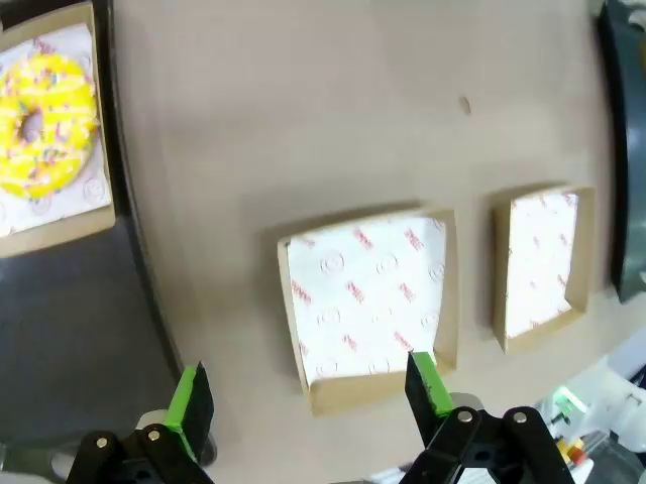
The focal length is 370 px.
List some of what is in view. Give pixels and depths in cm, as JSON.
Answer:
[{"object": "yellow donut", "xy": [39, 127], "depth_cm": 17.8}]

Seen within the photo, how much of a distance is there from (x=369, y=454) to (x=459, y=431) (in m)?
0.292

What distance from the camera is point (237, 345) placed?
271 millimetres

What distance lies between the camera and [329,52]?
0.780 feet

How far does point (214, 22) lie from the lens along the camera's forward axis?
213 millimetres

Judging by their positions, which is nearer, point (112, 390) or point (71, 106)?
point (71, 106)

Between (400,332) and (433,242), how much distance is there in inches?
3.27

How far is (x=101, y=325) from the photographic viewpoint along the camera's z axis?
0.238 m

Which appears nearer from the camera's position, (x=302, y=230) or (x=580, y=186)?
(x=302, y=230)

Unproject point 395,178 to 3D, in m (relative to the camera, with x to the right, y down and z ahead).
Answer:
(0.060, -0.054, 0.272)

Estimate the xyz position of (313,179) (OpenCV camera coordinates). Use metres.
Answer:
(-0.002, -0.049, 0.257)

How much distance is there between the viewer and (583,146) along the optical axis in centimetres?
31.6

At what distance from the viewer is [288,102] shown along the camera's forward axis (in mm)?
240

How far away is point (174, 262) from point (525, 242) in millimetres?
312

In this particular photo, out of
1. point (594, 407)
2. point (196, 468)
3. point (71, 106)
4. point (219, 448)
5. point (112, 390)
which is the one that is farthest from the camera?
point (594, 407)

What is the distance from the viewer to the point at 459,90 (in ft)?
0.877

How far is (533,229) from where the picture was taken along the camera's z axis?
1.031ft

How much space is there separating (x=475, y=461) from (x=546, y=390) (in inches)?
16.31
